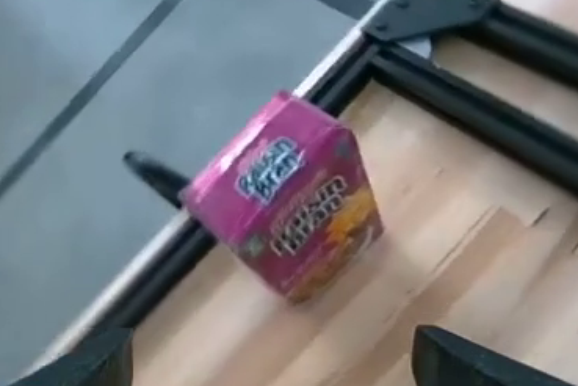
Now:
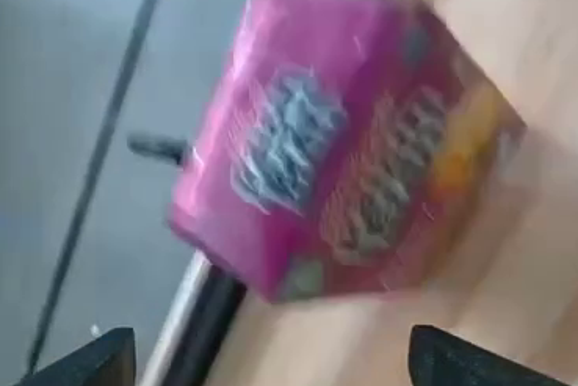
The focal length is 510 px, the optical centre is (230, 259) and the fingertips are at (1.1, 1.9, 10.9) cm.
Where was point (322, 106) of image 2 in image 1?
[296, 161]
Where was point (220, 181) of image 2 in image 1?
[228, 180]
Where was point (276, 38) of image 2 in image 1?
[282, 121]
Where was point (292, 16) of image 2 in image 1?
[293, 114]
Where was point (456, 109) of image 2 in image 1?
[351, 196]
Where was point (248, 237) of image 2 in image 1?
[233, 211]
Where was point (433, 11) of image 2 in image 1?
[355, 138]
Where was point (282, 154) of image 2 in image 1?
[268, 177]
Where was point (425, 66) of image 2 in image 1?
[344, 163]
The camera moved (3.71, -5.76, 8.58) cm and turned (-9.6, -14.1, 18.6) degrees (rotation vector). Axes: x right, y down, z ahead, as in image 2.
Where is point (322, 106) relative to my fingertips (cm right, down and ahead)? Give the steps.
Match in image 1: (296, 161)
Lens distortion: small
Corrected for the turn = (296, 161) rotated by (9.6, 14.1, -18.6) degrees = (381, 21)
Shift in y = 21 - 106 = -85 px
Pixels from centre = 21 - 259 = -238 px
Depth = (focal length × move down - pixels from centre × move ahead) / shift = (510 × (-5.76) - (-238) × 8.58) / (-85) = (-2937.6 - (-2042.04)) / (-85) = -895.56 / (-85) = 10.5 cm
Right of the camera = (x - centre x) × depth / focal length = (322 - 230) × 10.5 / 510 = 1.9 cm
Down from the camera = (y - centre y) × depth / focal length = (106 - 259) × 10.5 / 510 = -3.1 cm
From the fingertips = (right, down, depth) - fingertips = (1.9, -3.1, 10.5) - (1.1, 1.9, 10.9) = (0.8, -5.0, -0.4) cm
If I closed now, would that point be between the fingertips? no
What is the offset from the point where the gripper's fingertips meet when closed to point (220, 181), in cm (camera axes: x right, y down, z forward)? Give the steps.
Match in image 1: (228, 180)
Lens distortion: small
Corrected for the turn = (228, 180) rotated by (9.6, 14.1, -18.6) degrees = (315, 71)
Shift in y = 71 - 181 = -110 px
Pixels from centre = 71 - 259 = -188 px
Depth = (focal length × move down - pixels from centre × move ahead) / shift = (510 × (-5.76) - (-188) × 8.58) / (-110) = (-2937.6 - (-1613.04)) / (-110) = -1324.56 / (-110) = 12.0 cm
Right of the camera = (x - centre x) × depth / focal length = (220 - 230) × 12.0 / 510 = -0.2 cm
Down from the camera = (y - centre y) × depth / focal length = (181 - 259) × 12.0 / 510 = -1.8 cm
From the fingertips = (right, down, depth) - fingertips = (-0.2, -1.8, 12.0) - (1.1, 1.9, 10.9) = (-1.3, -3.7, 1.1) cm
If I closed now, would that point be between the fingertips? no
